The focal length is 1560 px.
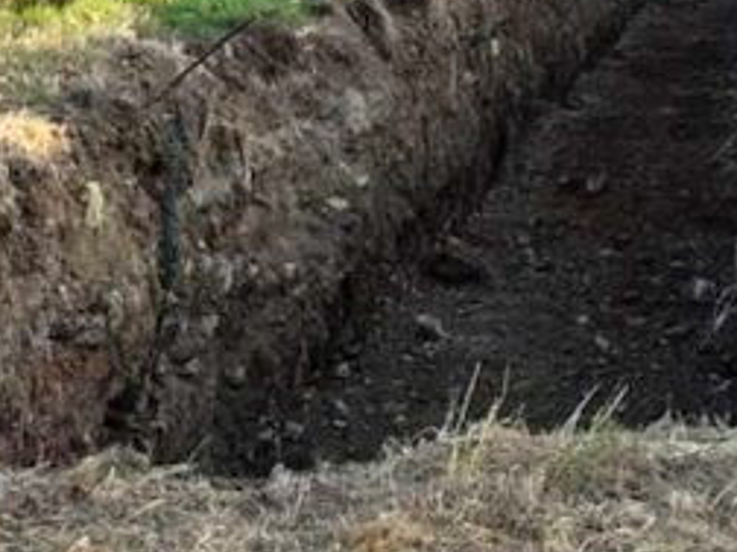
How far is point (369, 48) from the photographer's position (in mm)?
9540

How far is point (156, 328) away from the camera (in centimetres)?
672

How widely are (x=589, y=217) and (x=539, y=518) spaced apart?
6.98 meters

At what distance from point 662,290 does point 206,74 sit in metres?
3.04

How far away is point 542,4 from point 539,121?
58.4 inches

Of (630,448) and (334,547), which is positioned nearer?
(334,547)

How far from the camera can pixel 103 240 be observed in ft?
20.9

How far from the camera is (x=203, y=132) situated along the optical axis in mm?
7410

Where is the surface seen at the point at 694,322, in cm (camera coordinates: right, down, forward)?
(177, 25, 865)

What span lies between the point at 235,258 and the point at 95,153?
3.75ft

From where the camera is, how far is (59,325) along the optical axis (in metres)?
5.94

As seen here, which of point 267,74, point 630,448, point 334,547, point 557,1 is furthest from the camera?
point 557,1

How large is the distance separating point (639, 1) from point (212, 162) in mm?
11340

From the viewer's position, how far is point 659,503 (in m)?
3.76

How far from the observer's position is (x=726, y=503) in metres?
3.76

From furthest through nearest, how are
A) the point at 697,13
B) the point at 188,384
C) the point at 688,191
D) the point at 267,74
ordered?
the point at 697,13
the point at 688,191
the point at 267,74
the point at 188,384

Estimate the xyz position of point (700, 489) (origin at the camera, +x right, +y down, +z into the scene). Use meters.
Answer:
(0.80, 0.51, 3.85)

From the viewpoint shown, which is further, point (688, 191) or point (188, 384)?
point (688, 191)

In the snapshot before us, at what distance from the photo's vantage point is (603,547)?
351 centimetres

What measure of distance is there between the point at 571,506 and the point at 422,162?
6.31 m

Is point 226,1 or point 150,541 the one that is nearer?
point 150,541

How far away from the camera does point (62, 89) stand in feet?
22.3

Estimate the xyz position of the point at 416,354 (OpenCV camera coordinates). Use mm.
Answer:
(251, 414, 8302)
